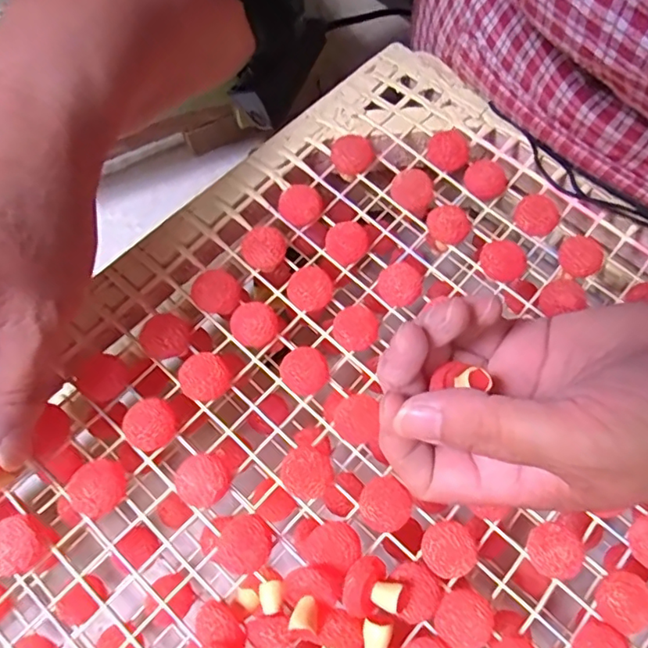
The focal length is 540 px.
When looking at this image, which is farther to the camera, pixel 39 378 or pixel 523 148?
pixel 523 148

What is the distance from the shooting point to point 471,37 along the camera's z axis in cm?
28.0

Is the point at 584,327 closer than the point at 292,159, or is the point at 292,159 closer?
the point at 584,327

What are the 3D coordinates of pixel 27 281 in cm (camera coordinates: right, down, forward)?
(-9.9, -1.4, 19.0)

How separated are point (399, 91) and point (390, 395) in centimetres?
20.6

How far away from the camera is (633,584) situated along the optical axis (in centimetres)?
19.5

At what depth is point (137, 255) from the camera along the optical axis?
0.277m

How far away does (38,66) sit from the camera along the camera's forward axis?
0.208m

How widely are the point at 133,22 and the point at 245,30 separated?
3.14 inches

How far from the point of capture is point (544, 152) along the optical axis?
0.286m

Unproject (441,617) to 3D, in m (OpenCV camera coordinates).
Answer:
(0.045, 0.113, 0.200)

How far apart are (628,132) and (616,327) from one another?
0.312 ft

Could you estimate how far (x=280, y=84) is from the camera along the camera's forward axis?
342mm

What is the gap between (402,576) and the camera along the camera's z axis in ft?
0.671

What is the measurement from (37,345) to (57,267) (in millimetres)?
28

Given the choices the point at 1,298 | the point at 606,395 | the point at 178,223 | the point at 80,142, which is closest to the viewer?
the point at 606,395

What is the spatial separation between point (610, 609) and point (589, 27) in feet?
0.696

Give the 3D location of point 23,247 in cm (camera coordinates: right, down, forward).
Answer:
(-9.9, -2.5, 18.8)

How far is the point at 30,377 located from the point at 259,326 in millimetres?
93

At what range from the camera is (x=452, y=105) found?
30.9 cm

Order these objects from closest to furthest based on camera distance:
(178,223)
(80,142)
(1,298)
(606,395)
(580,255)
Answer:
1. (606,395)
2. (1,298)
3. (80,142)
4. (580,255)
5. (178,223)

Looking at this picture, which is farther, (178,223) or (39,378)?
(178,223)

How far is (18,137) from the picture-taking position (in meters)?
0.196
